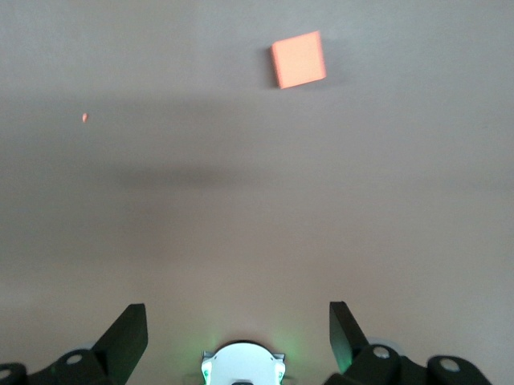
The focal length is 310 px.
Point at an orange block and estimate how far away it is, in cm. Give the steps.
Pixel: (299, 60)
Opposite edges: (274, 66), (322, 54)
Size in pixels = sqrt((322 - 274)**2 + (66 - 54)**2) = 49 px
True size ~ 6.4 cm
Distance = focal length * true size / size in pixels = 310 * 6.4 / 49 = 40.5 cm
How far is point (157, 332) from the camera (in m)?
0.669
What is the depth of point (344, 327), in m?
0.123
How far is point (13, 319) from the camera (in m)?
0.655
